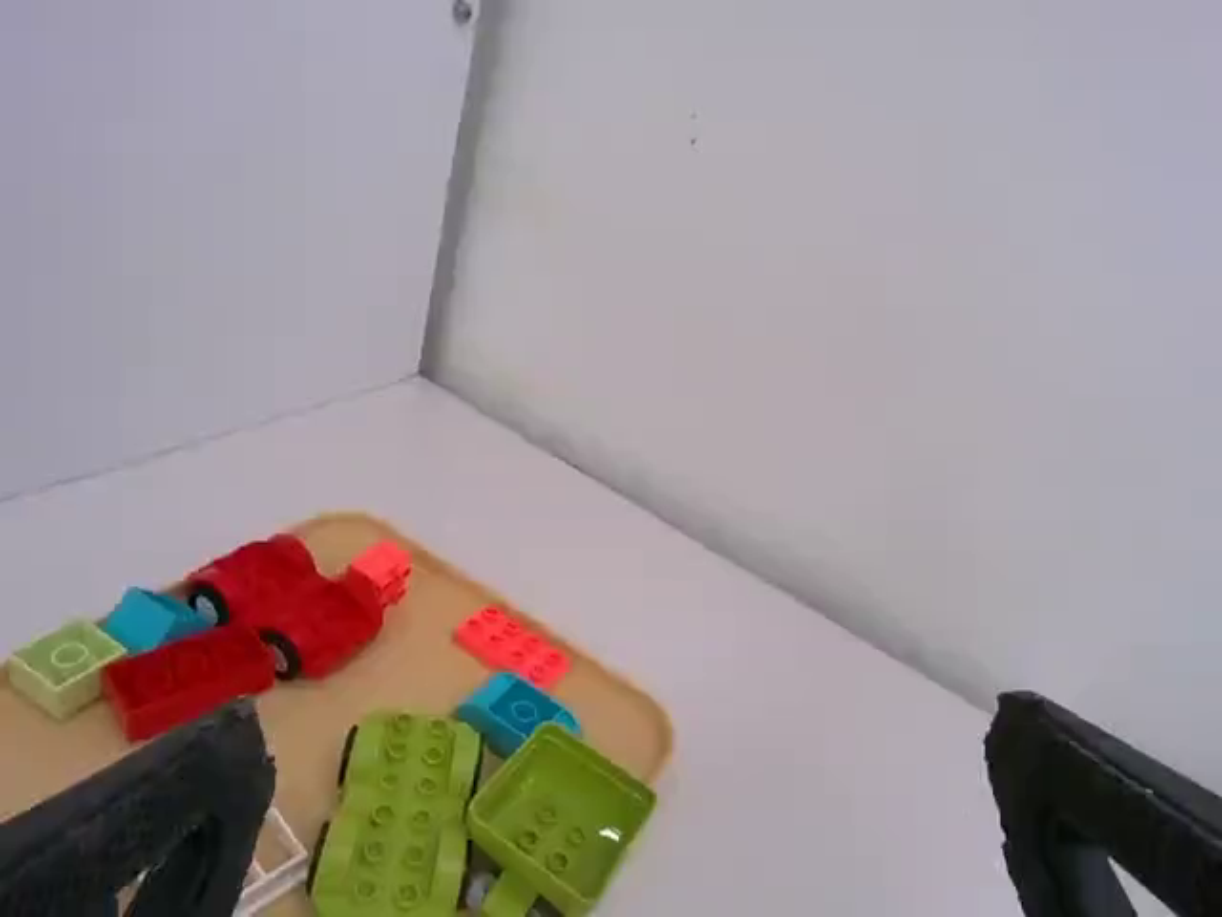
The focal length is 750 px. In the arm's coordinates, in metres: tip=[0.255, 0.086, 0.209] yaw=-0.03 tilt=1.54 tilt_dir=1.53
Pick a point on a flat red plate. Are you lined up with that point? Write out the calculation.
Flat red plate: at (514, 648)
Going straight down, the gripper lands: below the image
Gap right in the image ≈ 0.004 m
Gap up in the image ≈ 0.269 m
Image right, in the arm's axes = (cos(yaw), sin(yaw)) = (cos(-0.03), sin(-0.03)) = (1.000, -0.030)
Image up, in the arm's axes = (-sin(yaw), cos(yaw)) = (0.030, 1.000)
Move = gap right × image right + gap up × image up = 0.004 × (1.000, -0.030) + 0.269 × (0.030, 1.000) = (0.012, 0.269) m
Goal = tip + move = (0.255, 0.086) + (0.012, 0.269) = (0.267, 0.355) m
Distance to move = √(0.012² + 0.269²) = 0.269 m
Lined up (within 0.02 m)? 0.269 ≥ 0.02, so no
